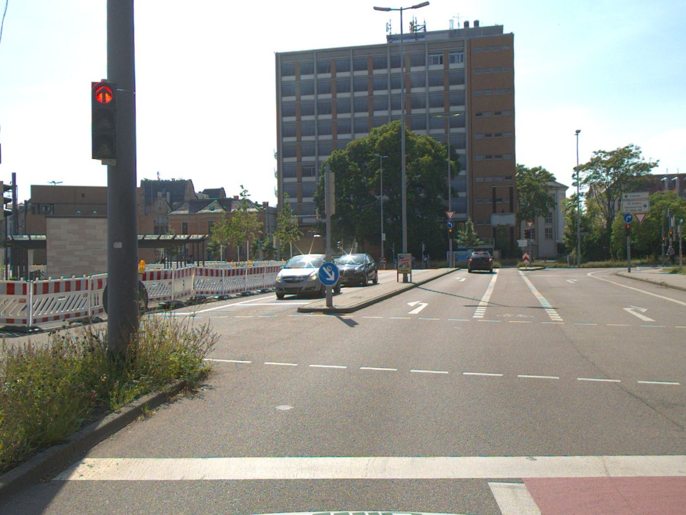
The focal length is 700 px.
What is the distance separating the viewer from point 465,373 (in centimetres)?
909

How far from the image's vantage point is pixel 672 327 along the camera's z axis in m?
14.6

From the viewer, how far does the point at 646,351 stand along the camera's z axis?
11029 millimetres

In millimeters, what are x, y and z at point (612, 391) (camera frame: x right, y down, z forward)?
(3047, 1444, 7922)

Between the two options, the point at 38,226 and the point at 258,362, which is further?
the point at 38,226

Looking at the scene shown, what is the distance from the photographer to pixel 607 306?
65.3 feet

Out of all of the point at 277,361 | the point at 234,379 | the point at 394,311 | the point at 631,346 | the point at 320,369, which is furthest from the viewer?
the point at 394,311

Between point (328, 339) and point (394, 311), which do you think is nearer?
point (328, 339)

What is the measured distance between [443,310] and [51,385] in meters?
13.7

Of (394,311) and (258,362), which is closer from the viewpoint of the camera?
(258,362)

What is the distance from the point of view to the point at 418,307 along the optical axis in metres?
19.3

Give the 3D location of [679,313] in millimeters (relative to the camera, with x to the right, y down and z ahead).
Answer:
(8590, 1358, 17922)

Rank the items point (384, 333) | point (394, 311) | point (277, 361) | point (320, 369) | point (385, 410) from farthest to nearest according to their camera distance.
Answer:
point (394, 311), point (384, 333), point (277, 361), point (320, 369), point (385, 410)

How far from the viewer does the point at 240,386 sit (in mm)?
8092

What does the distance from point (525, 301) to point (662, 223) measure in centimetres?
6642

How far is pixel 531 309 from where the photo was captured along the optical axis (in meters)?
18.9

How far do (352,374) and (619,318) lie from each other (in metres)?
10.00

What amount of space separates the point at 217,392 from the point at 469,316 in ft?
32.8

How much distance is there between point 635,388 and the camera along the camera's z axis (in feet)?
27.0

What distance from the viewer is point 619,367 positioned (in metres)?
9.53

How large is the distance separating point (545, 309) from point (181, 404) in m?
13.7

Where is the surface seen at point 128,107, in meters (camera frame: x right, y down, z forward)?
(-2.42, -1.61, 7.81)

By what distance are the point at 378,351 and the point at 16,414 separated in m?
6.73
